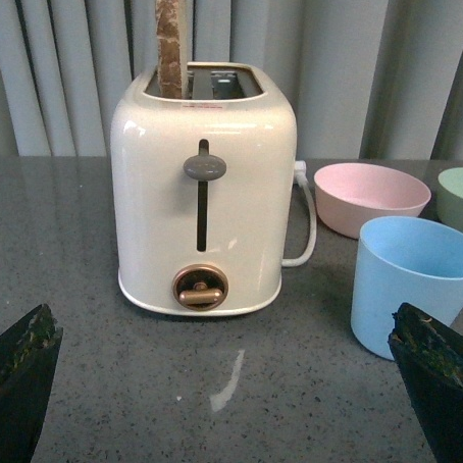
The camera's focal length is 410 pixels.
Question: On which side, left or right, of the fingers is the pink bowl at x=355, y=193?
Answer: right

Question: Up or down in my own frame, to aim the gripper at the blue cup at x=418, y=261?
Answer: down

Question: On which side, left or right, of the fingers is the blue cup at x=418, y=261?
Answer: right

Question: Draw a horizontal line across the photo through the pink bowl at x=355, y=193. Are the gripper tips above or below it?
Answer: below

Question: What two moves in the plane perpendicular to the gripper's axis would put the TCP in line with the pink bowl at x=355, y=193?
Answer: 205 millimeters to the right, then 147 millimeters down

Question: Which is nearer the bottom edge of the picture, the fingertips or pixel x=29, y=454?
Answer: pixel x=29, y=454

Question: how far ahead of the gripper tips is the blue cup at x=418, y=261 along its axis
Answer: ~167 millimeters

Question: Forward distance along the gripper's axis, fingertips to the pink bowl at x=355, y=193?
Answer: ~372 millimeters

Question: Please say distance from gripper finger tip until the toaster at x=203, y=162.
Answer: ~139 millimeters

